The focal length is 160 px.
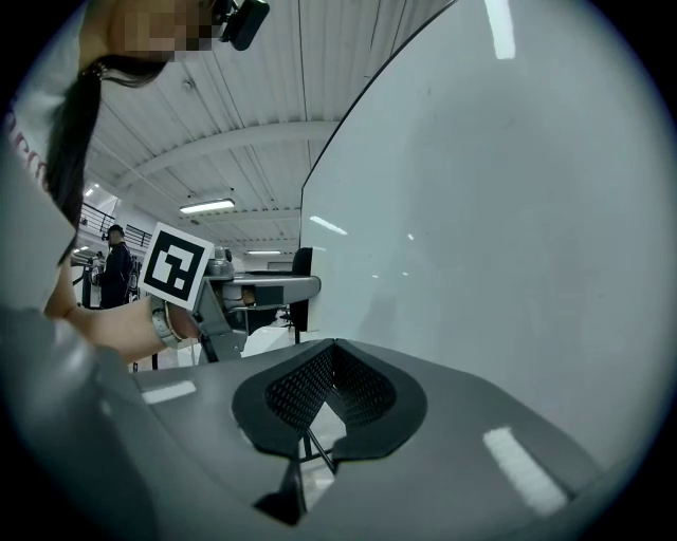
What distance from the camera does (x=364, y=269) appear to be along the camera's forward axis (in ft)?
1.048

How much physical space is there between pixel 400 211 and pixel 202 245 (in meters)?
0.264

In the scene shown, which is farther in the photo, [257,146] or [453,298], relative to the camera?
[257,146]

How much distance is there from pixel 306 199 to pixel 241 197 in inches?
96.96

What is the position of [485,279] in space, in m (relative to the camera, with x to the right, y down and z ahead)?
(0.154, 0.013, 0.134)

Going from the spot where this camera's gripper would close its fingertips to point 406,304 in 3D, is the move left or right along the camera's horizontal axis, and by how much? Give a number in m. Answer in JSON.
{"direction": "right", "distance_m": 0.108}

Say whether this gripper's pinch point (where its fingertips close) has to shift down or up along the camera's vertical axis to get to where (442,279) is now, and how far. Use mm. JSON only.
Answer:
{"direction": "up", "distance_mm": 38}

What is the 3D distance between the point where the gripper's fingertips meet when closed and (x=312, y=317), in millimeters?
96

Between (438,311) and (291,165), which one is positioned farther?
(291,165)

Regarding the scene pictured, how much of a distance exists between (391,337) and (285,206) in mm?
3154

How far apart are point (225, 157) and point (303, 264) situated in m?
2.381

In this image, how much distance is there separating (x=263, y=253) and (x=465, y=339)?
4704 millimetres

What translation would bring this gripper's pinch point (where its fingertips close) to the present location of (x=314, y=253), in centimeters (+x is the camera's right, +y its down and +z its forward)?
(-2.3, -7.1, 8.7)

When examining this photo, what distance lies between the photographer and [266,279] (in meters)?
0.157

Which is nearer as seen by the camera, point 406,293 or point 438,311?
point 438,311

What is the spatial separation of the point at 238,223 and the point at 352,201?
371.4cm

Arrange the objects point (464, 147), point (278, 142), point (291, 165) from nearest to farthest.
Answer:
point (464, 147)
point (278, 142)
point (291, 165)

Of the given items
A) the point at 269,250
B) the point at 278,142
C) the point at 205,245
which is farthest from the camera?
the point at 269,250

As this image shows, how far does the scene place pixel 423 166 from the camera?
0.201 m

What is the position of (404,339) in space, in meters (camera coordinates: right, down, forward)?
(0.100, 0.110, 0.221)

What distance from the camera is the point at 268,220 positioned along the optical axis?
10.323 feet

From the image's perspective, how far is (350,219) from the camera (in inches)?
14.75

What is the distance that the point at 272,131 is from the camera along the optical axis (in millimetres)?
1232

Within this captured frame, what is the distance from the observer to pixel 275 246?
13.760 feet

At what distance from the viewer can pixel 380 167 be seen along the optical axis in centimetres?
28.4

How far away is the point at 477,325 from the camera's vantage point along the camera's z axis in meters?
0.135

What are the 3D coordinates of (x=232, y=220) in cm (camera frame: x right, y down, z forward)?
(-226.0, -99.9, 294.3)
